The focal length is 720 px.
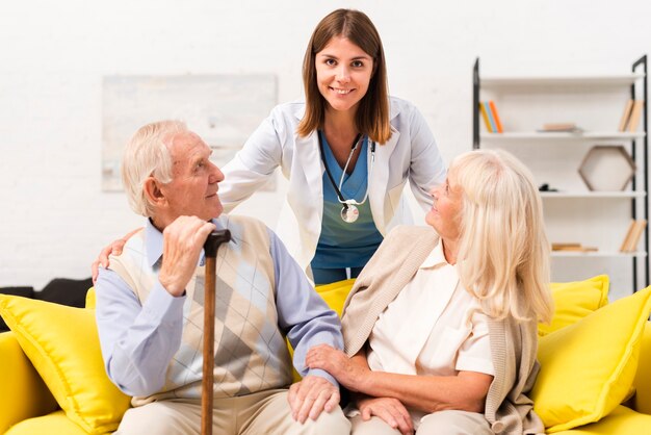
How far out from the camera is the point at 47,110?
4898 millimetres

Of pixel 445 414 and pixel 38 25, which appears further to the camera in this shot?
pixel 38 25

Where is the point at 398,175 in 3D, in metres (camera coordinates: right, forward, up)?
(0.26, 2.52, 0.15)

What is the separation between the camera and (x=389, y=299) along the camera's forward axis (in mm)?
1834

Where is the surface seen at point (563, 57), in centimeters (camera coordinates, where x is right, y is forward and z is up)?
(155, 471, 104)

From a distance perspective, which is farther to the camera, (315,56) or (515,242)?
(315,56)

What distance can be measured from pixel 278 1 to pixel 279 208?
1.37m

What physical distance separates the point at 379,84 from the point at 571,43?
2848 mm

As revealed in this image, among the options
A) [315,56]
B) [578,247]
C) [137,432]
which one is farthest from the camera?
[578,247]

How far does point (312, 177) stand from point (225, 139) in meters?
2.46

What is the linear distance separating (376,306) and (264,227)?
353 millimetres

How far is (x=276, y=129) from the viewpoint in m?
2.45

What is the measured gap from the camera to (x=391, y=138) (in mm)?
2402

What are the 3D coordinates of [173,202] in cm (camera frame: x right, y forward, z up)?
(-36, 170, 4)

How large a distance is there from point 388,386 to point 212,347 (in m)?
0.62

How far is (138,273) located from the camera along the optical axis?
5.51ft

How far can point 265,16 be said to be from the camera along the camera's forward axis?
479cm

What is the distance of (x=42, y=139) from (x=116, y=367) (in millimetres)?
3806

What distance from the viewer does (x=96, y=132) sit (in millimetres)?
4879

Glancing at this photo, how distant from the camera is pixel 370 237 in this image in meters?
2.50

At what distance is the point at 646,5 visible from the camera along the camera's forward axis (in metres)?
4.67

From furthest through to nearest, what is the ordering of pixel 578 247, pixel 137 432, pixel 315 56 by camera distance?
pixel 578 247 → pixel 315 56 → pixel 137 432

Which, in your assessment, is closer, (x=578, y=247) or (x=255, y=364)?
(x=255, y=364)
